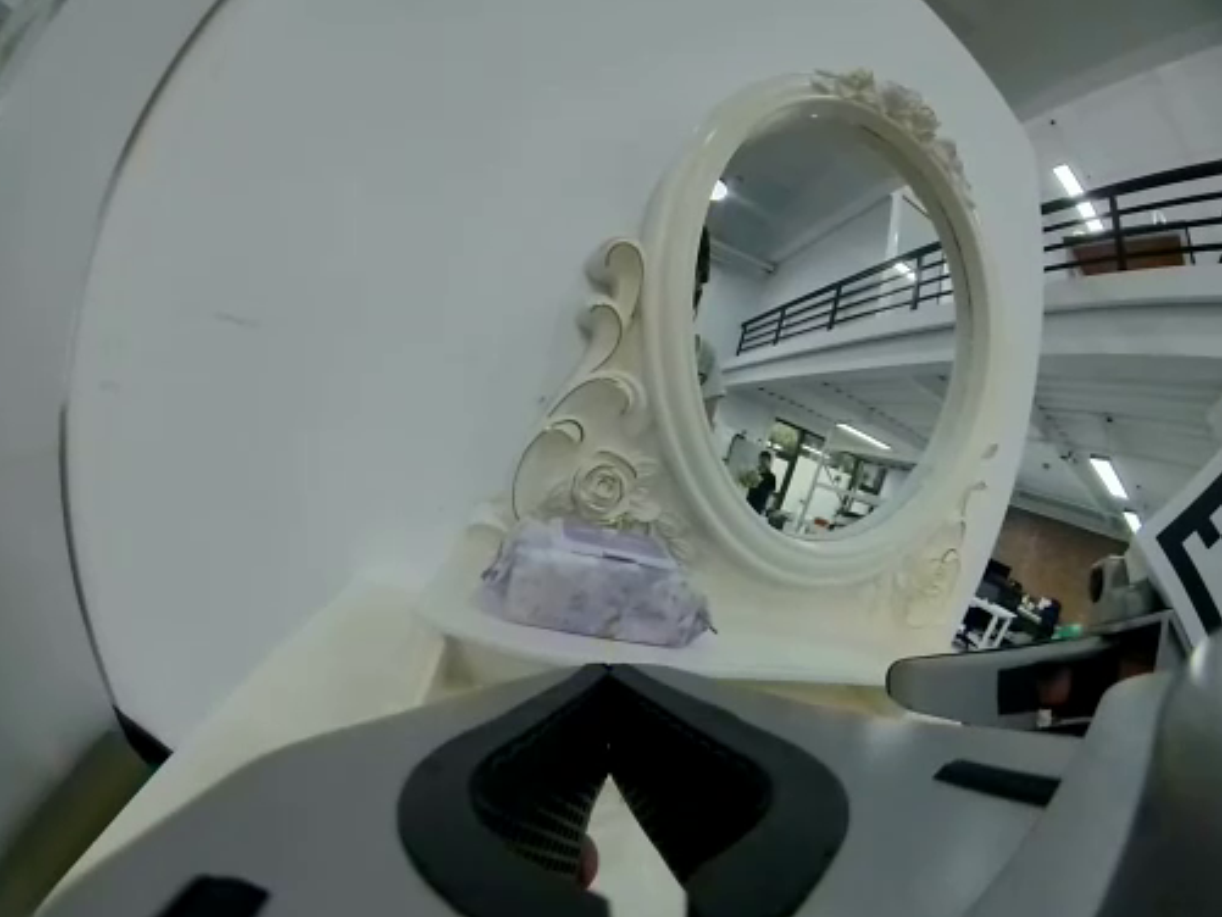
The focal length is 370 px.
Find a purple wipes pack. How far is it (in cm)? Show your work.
Location: (598, 586)
Edges: (494, 563), (705, 602)
Apparent size = √((705 - 494)² + (602 - 563)²) = 215 px
Physical size ≈ 15.7 cm
Distance from the camera = focal length · physical size / apparent size = 370 · 15.7 / 215 = 27.0 cm
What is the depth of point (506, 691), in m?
0.090
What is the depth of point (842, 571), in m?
0.395
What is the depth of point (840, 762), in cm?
5.3
